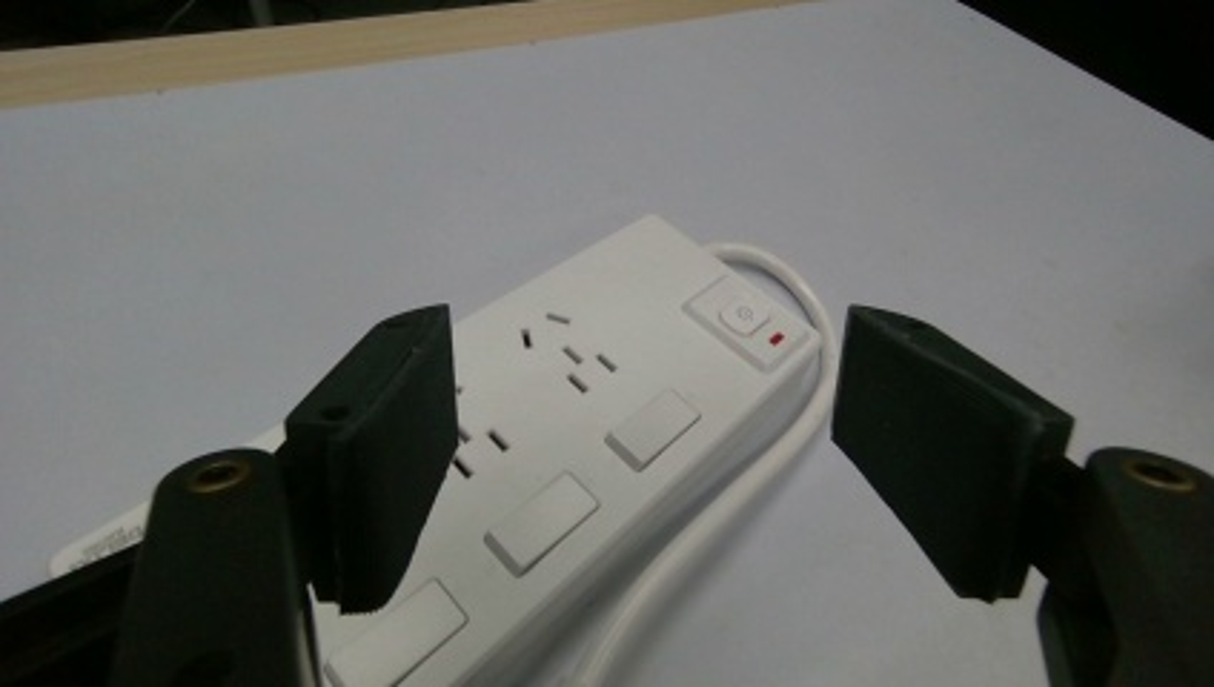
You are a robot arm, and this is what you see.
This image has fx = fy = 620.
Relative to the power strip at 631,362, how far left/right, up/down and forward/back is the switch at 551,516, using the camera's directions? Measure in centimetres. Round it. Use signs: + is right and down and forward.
-2, +4, -4

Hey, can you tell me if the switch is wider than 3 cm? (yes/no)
No

